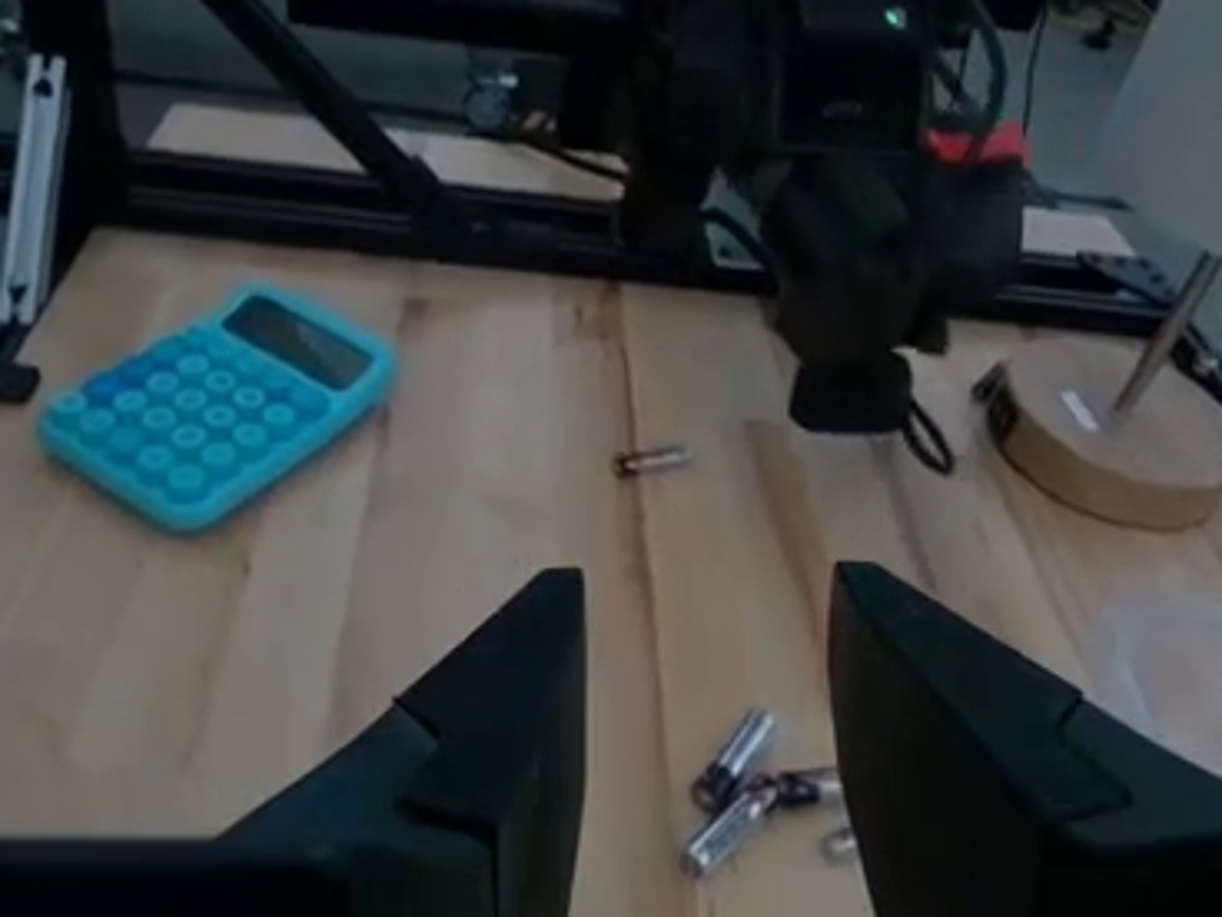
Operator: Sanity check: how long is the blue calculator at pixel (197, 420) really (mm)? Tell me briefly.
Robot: The maximum extent of the blue calculator at pixel (197, 420) is roughly 156 mm.
